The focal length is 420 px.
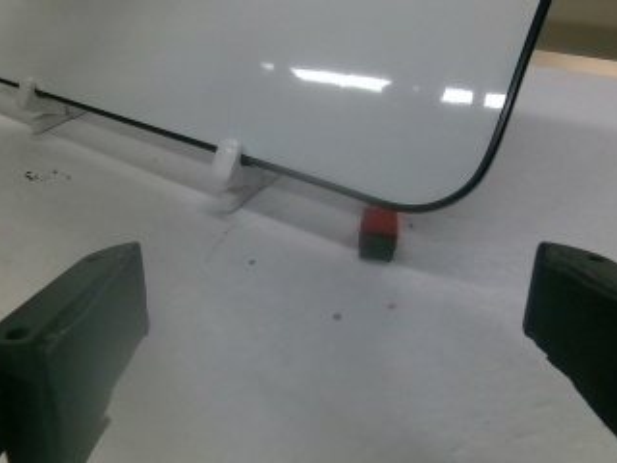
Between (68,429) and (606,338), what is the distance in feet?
0.295

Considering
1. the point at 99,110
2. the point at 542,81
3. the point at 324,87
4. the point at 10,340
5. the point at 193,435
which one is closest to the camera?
the point at 10,340

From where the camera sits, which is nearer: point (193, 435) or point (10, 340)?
point (10, 340)

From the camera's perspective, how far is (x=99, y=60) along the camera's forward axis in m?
0.239

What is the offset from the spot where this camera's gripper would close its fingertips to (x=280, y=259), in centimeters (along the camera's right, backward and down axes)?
(-1.8, -7.4, 0.6)

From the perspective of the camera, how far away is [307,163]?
0.184m

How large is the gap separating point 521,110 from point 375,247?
0.566 feet

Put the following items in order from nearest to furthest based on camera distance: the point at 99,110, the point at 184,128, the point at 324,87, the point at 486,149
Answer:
the point at 486,149
the point at 324,87
the point at 184,128
the point at 99,110

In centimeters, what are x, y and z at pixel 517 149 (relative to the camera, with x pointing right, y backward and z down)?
(12.2, -24.7, -4.8)

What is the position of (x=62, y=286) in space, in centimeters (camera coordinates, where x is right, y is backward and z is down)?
(-4.2, -7.0, 0.9)

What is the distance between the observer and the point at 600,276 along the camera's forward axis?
0.254ft

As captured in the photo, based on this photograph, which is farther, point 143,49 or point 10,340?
point 143,49

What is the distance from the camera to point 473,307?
167mm

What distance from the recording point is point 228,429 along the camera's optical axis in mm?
134

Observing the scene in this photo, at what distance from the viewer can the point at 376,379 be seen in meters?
0.145

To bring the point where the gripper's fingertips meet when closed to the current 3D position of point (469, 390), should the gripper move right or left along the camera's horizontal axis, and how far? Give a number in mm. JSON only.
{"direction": "right", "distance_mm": 49}

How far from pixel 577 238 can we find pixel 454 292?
0.232 feet

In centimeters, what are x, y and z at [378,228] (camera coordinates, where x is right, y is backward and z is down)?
(3.0, -18.1, -0.1)

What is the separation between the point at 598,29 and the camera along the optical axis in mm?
655

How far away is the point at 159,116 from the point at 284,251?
0.334 ft

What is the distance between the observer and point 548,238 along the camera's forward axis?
195mm

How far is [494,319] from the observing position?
162 mm

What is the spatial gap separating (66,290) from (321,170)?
12.7 centimetres

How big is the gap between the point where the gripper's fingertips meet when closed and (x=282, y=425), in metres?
0.062

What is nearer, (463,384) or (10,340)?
(10,340)

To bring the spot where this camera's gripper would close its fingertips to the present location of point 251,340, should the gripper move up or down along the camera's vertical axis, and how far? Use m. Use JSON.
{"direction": "down", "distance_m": 0.035}

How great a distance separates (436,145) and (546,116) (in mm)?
158
